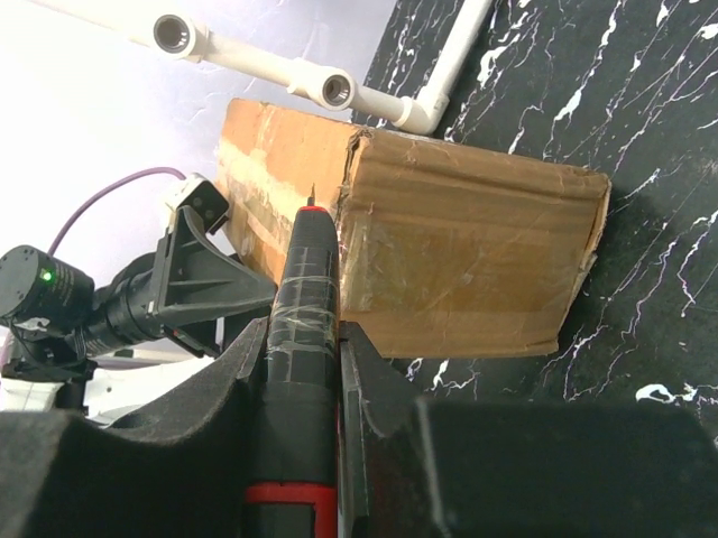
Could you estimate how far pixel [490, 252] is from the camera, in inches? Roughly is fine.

12in

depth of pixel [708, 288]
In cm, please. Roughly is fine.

30cm

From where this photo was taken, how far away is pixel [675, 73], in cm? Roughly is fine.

34cm

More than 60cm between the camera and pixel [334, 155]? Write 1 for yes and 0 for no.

0

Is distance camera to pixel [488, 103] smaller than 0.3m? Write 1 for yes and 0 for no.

0

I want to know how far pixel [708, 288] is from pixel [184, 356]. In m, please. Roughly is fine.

0.53m

